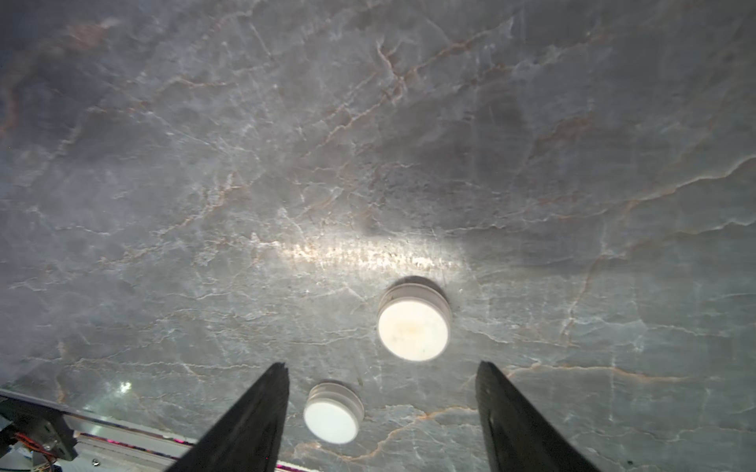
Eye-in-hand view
Prompt: Determine the physical width of the white cap near (415, 312). [millimeters] Tell me briefly.
Response: A grasp on the white cap near (415, 312) requires a jaw opening of about 37 mm.

